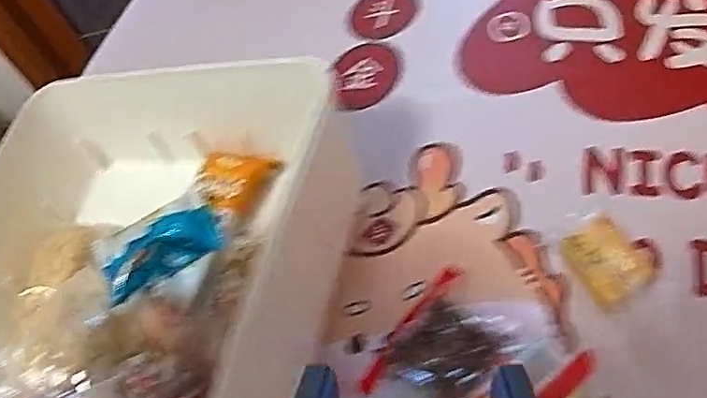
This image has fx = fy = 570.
Q: Compared to 20 mm, is the small yellow packet wider?
Options: Yes | No
A: Yes
Q: I'd like to know the distance between the small yellow packet at (x=608, y=262) and the white bin at (x=309, y=187).
Options: 271 mm | 140 mm
A: 140 mm
